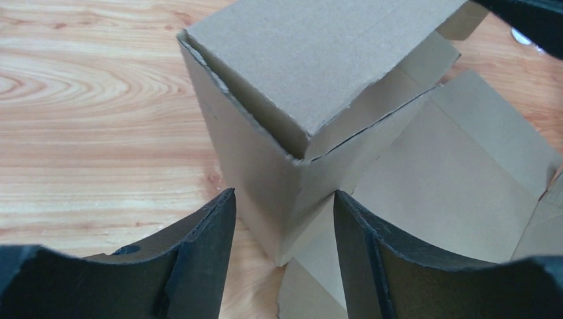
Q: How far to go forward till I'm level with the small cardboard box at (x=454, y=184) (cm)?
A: The small cardboard box at (x=454, y=184) is 10.0 cm ahead.
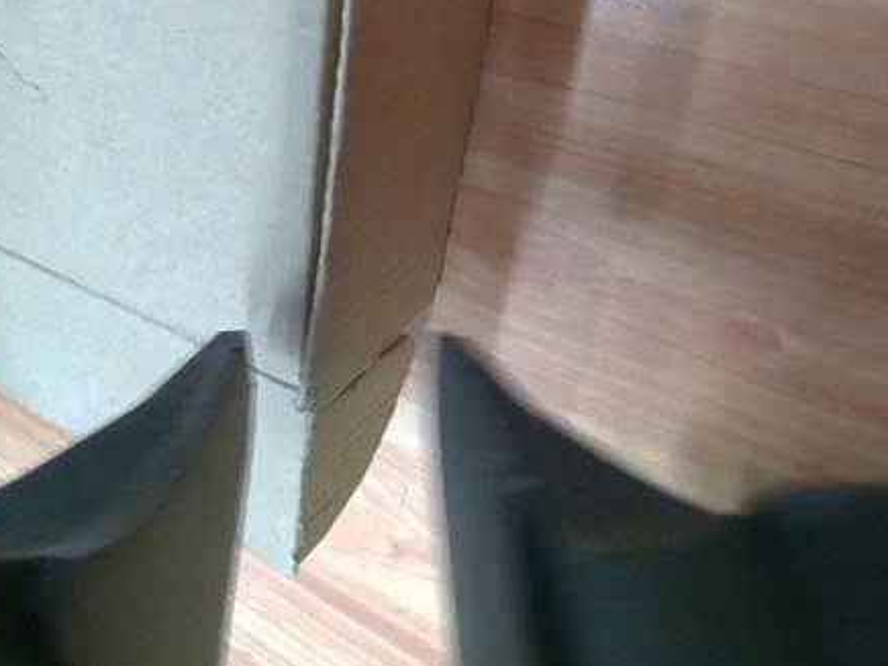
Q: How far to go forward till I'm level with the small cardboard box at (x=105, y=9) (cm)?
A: The small cardboard box at (x=105, y=9) is 3.6 cm ahead.
